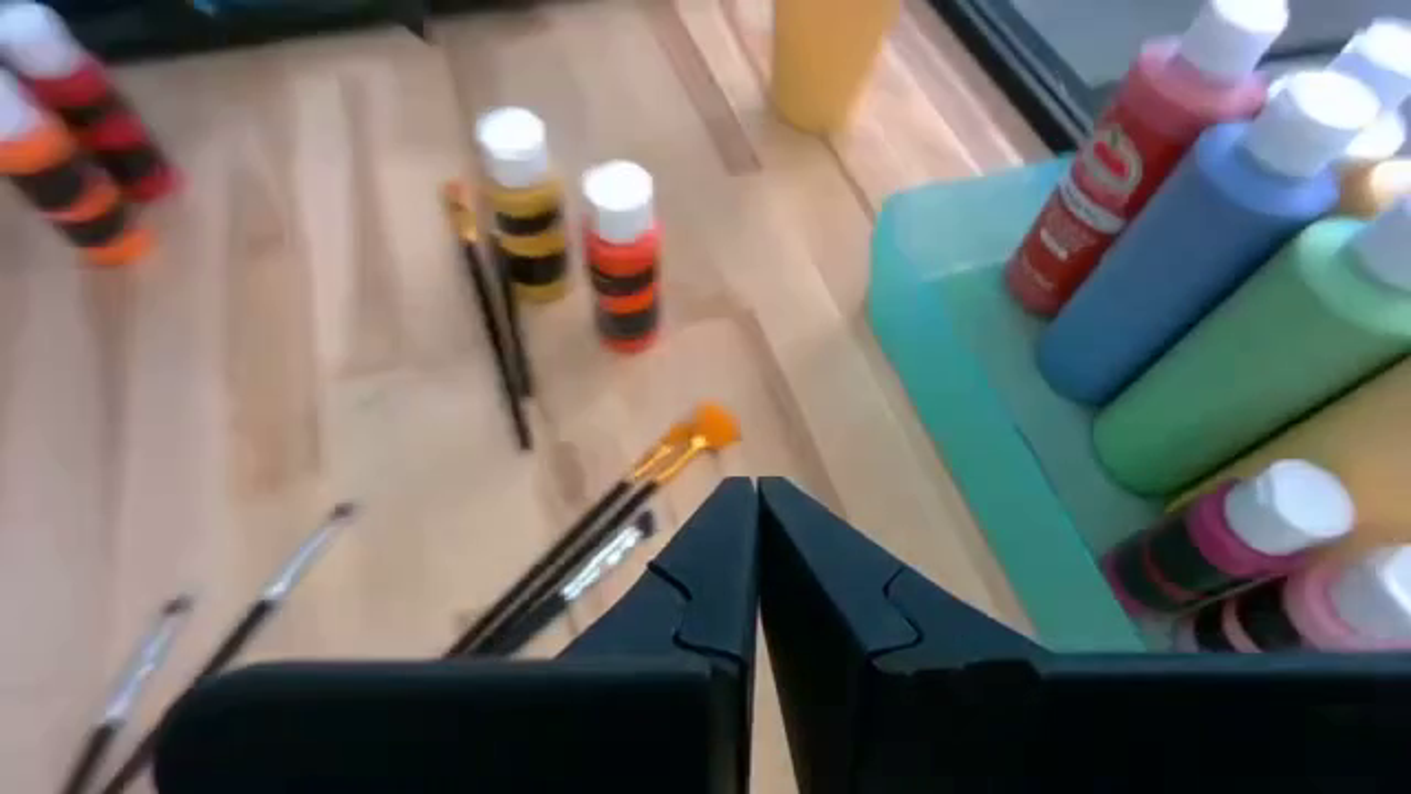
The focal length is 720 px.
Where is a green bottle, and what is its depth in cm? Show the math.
Location: (1306, 331)
Endpoints: (1233, 293), (1304, 412)
Size in the image = √((1304 − 1233)² + (412 − 293)²) = 139 px
Physical size ≈ 4.9 cm
Depth = focal length × physical size / size in the image = 720 × 4.9 / 139 = 25.4 cm
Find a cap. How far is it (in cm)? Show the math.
Location: (1290, 514)
Endpoints: (1268, 468), (1308, 548)
Size in the image = √((1308 − 1268)² + (548 − 468)²) = 89 px
Physical size ≈ 2.7 cm
Depth = focal length × physical size / size in the image = 720 × 2.7 / 89 = 21.8 cm
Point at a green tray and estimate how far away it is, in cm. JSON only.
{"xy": [1010, 433], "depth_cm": 27.5}
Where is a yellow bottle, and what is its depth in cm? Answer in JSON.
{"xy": [1350, 440], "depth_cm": 22.7}
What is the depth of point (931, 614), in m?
0.065
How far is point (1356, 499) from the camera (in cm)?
23.0
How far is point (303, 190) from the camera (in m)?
0.404
